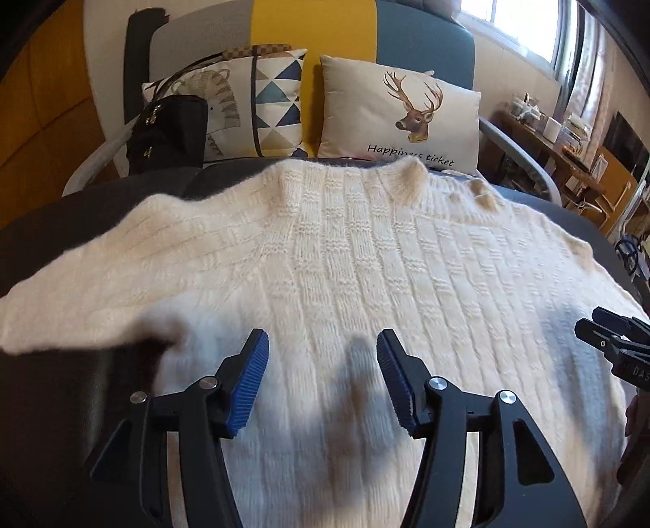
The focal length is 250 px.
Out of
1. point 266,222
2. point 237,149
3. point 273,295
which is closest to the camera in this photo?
point 273,295

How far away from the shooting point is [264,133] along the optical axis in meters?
0.56

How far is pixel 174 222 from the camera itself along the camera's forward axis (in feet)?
0.55

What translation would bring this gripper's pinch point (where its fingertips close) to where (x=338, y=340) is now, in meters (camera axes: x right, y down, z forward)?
(0.010, 0.004, 0.004)

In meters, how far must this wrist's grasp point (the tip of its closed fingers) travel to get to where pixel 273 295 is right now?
0.04

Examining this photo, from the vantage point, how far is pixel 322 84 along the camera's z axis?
576 mm

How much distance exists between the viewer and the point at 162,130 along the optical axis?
448 millimetres

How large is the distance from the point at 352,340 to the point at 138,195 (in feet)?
0.97

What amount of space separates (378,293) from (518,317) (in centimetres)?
12.2

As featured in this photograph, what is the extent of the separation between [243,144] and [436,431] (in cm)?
69.4

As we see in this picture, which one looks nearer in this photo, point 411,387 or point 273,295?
point 411,387

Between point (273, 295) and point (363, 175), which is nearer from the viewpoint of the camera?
point (273, 295)

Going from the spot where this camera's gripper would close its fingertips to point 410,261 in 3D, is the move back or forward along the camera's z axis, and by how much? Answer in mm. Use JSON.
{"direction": "forward", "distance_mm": 44}

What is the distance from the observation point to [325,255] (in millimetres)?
171

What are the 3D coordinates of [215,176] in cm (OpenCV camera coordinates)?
(-12.3, -10.9, 25.7)

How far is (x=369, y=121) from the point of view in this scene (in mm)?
551

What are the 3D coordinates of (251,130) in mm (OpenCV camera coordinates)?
(-178, -359, 554)

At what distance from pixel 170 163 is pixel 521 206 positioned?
0.67 m

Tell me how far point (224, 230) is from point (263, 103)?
517mm

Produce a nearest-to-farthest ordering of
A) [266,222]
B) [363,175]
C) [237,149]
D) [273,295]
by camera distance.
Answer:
[273,295]
[266,222]
[363,175]
[237,149]

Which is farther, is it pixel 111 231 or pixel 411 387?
pixel 111 231

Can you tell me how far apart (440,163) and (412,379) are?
72.6cm

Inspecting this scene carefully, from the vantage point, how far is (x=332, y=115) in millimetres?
569

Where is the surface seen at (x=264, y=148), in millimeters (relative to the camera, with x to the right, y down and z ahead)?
(-150, -326, 598)

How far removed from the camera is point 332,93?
540mm

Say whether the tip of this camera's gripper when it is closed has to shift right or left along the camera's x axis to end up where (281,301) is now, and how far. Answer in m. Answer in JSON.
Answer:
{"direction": "left", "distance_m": 0.023}

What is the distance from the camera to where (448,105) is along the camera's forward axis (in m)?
0.53
